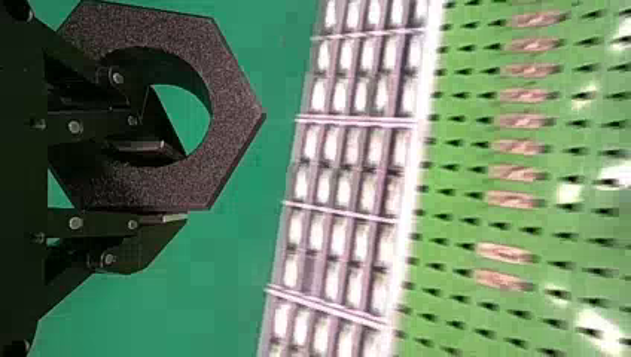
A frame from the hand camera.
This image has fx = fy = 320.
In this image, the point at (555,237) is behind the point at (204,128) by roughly 5.2 in.
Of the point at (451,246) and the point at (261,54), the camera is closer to the point at (261,54).
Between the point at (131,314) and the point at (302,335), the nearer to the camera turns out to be the point at (131,314).
